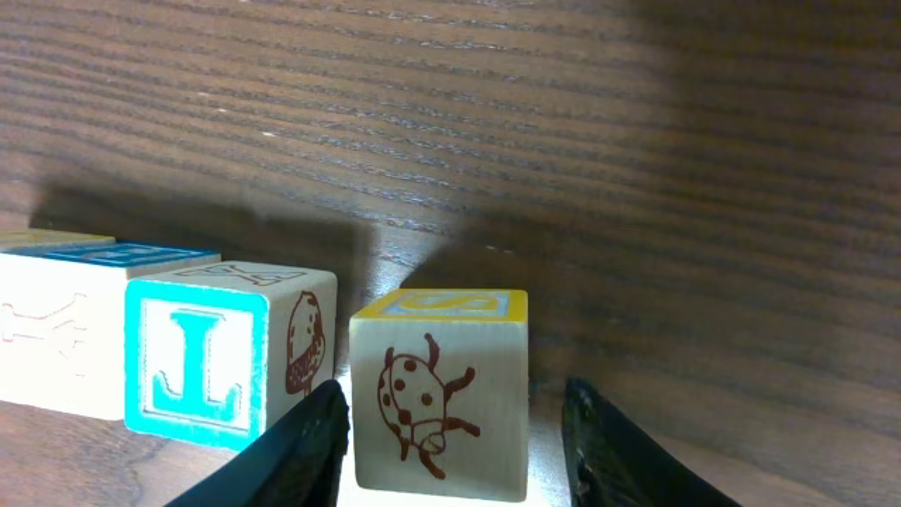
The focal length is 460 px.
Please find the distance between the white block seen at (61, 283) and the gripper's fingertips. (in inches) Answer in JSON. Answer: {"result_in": 3.1}
